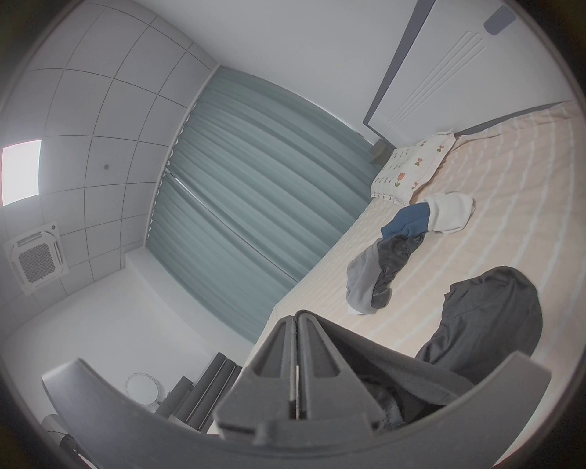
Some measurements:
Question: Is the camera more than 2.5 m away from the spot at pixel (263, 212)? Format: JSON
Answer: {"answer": false}

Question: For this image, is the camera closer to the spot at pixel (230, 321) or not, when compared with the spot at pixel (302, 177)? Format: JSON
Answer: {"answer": false}

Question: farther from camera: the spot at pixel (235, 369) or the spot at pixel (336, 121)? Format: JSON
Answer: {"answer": "spot at pixel (235, 369)"}

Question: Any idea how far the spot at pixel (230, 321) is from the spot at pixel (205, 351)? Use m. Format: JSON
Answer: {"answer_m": 0.69}

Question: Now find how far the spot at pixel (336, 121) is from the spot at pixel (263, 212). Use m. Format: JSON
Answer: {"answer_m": 1.24}

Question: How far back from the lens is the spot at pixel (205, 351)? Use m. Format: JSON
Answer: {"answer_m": 2.05}

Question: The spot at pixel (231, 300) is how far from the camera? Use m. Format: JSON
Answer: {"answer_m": 2.21}

